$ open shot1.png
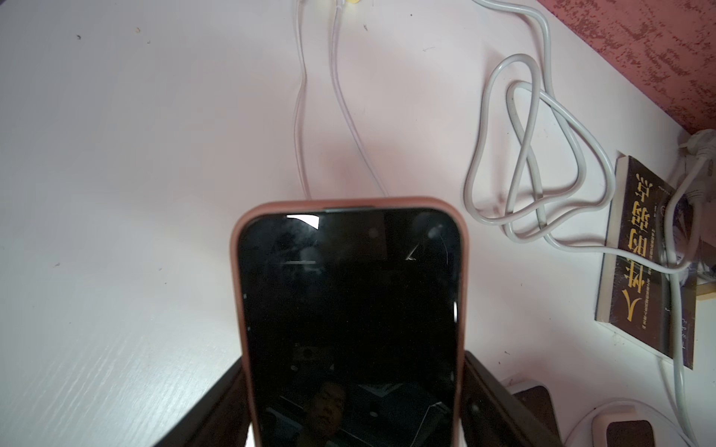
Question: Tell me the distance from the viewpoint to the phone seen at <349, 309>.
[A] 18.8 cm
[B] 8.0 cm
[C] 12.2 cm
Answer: [B] 8.0 cm

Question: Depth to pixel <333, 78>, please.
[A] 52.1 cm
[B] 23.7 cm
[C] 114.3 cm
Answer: [B] 23.7 cm

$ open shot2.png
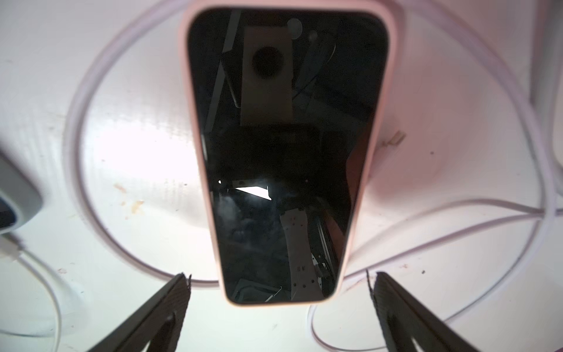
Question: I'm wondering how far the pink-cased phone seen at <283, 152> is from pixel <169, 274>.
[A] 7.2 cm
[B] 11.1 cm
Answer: [B] 11.1 cm

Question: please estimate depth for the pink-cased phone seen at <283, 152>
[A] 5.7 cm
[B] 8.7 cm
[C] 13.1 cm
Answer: [B] 8.7 cm

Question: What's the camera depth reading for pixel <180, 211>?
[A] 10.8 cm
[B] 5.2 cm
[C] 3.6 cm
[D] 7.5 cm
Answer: [A] 10.8 cm

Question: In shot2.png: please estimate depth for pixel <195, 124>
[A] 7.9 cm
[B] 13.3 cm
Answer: [A] 7.9 cm

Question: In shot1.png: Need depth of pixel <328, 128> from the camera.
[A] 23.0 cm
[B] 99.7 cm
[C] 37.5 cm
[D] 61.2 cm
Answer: [A] 23.0 cm

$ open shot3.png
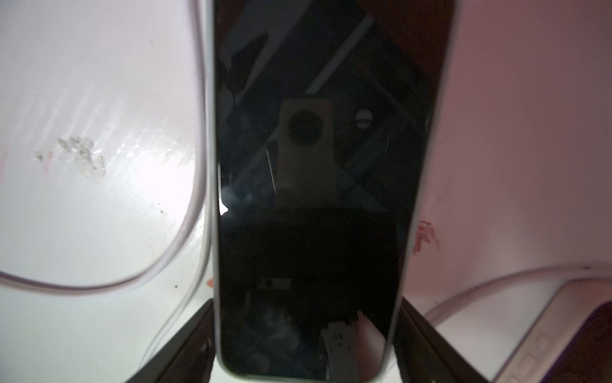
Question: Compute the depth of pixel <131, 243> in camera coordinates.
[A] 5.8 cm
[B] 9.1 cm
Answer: [B] 9.1 cm

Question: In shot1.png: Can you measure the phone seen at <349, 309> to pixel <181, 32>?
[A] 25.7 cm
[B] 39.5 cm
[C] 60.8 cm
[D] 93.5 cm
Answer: [A] 25.7 cm

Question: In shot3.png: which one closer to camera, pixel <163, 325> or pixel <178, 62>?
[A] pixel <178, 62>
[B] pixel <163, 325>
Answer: [A] pixel <178, 62>

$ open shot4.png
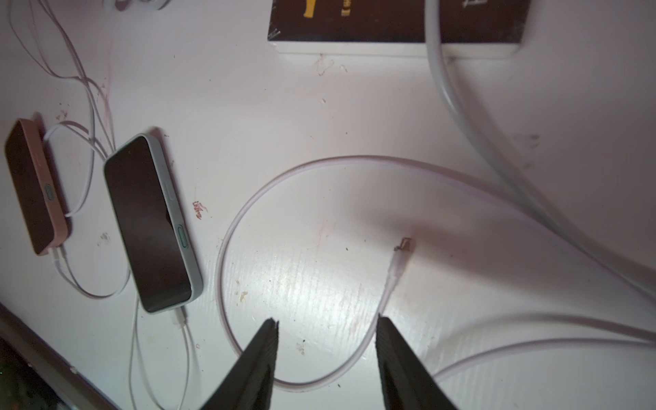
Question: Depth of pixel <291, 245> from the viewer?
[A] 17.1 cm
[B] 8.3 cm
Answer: [A] 17.1 cm

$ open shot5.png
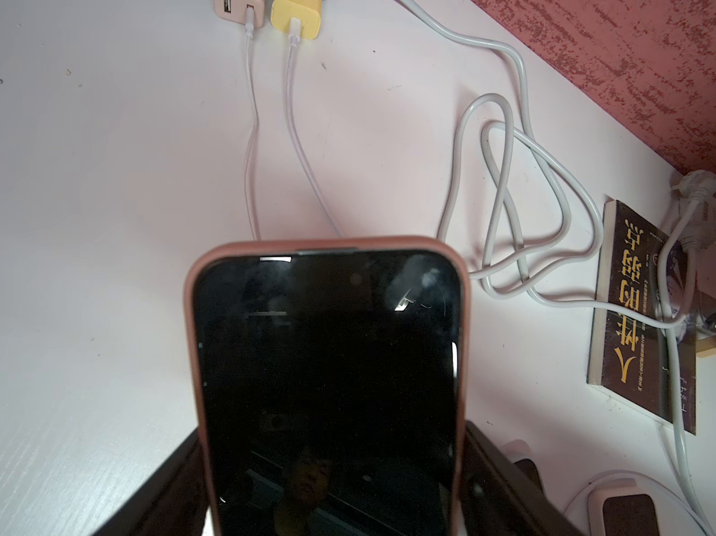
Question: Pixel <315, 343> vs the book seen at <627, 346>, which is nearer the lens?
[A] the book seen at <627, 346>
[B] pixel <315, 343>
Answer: [B] pixel <315, 343>

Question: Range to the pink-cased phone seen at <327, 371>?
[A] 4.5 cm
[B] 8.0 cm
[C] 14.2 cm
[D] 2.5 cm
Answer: [B] 8.0 cm

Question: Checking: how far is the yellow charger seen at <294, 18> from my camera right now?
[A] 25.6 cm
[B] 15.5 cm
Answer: [A] 25.6 cm

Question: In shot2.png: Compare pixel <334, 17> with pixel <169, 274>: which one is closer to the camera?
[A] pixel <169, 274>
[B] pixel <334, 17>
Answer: [B] pixel <334, 17>

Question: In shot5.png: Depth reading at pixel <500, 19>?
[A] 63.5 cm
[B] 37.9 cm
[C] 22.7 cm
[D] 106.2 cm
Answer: [B] 37.9 cm

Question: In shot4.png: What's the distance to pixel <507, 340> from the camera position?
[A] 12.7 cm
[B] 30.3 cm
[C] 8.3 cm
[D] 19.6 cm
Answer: [A] 12.7 cm

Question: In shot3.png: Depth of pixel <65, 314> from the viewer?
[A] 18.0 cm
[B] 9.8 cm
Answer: [B] 9.8 cm

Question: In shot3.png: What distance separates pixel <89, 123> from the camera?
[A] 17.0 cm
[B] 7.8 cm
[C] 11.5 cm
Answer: [B] 7.8 cm

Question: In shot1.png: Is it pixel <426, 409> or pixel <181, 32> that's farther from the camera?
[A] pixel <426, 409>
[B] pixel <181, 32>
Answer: [B] pixel <181, 32>

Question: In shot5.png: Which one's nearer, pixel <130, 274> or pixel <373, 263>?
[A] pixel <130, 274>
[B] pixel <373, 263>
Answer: [B] pixel <373, 263>

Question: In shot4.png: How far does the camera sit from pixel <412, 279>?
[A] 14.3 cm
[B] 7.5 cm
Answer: [A] 14.3 cm

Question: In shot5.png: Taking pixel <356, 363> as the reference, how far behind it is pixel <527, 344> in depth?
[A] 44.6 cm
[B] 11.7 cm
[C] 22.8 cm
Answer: [C] 22.8 cm

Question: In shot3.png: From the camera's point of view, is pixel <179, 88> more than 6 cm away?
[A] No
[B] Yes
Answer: [B] Yes

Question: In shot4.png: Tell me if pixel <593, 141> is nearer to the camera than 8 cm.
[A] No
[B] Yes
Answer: [A] No

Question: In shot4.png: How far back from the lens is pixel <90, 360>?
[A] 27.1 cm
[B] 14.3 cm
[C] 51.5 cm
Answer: [A] 27.1 cm

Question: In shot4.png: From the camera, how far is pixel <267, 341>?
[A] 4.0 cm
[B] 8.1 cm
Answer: [B] 8.1 cm

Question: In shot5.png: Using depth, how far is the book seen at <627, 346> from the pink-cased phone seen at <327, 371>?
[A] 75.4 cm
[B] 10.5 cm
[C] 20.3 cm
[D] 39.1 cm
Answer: [D] 39.1 cm

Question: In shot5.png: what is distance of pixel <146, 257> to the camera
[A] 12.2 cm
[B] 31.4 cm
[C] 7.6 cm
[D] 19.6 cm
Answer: [D] 19.6 cm

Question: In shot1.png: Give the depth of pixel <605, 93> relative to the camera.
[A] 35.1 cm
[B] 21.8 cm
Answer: [A] 35.1 cm

